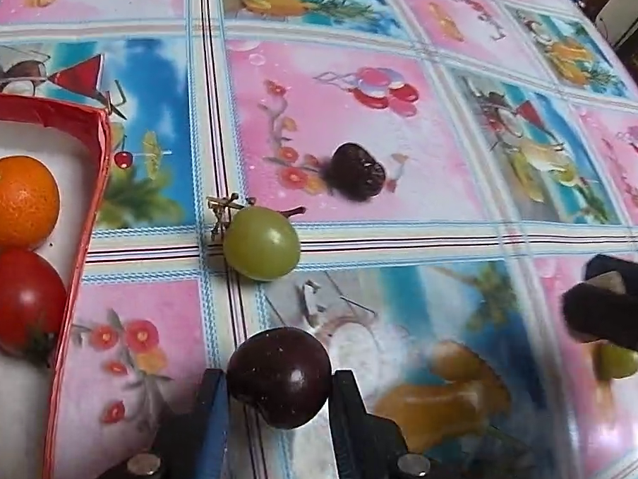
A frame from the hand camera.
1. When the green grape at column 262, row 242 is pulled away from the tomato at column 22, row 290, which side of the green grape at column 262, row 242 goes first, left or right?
right
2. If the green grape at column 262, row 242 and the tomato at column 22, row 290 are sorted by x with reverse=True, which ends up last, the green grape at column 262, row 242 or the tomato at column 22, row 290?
the tomato
